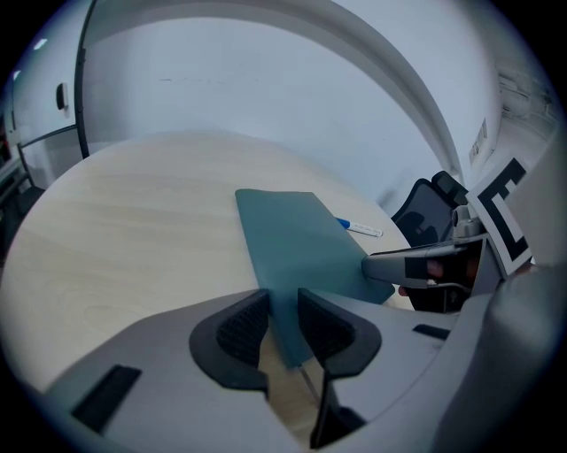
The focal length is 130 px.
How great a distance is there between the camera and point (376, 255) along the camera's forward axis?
5.19 inches

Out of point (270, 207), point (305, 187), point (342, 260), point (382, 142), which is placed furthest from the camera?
point (382, 142)

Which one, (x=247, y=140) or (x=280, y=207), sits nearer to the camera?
(x=280, y=207)

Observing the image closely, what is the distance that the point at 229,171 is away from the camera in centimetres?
27.2

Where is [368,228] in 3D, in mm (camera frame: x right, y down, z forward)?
(185, 8, 263)

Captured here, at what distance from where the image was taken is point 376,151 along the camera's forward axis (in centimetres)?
77.8

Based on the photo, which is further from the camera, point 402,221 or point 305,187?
point 402,221

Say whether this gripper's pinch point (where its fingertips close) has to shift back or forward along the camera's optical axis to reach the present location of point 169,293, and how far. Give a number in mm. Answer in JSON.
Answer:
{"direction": "back", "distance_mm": 21}

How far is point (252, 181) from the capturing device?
268 millimetres

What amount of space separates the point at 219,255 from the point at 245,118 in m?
0.73

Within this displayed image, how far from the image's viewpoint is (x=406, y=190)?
108.0 centimetres

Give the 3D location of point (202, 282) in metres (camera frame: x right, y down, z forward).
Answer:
(-0.075, 0.054, 0.107)

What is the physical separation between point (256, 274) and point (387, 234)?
1.198ft

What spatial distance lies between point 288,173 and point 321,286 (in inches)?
12.53

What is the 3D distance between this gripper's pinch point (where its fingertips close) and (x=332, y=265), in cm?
6.4

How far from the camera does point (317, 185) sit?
14.87 inches

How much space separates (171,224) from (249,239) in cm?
10.1

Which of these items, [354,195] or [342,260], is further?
[354,195]

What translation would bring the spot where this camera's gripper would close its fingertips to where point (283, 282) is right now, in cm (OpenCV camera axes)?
(-0.9, 0.4, 1.7)

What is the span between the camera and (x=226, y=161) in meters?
0.31

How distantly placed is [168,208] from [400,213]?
1319 millimetres

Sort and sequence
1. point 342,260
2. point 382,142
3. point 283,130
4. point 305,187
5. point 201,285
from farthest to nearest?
point 382,142
point 283,130
point 305,187
point 342,260
point 201,285

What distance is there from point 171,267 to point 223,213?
9.7cm

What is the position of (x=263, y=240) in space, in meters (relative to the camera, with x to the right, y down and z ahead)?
(-0.023, 0.017, 0.149)

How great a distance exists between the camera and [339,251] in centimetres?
16.6

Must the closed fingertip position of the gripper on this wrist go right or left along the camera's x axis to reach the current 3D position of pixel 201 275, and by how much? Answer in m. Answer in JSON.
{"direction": "left", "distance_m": 0.086}

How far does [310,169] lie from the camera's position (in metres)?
0.49
